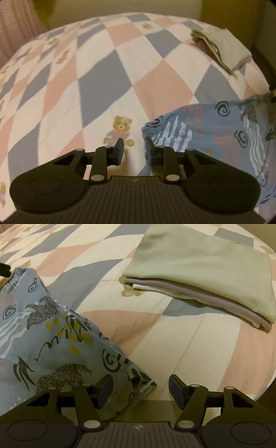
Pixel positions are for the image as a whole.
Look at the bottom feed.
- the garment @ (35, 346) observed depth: 6.9 in
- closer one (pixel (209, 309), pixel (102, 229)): pixel (209, 309)
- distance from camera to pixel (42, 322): 7.5 in
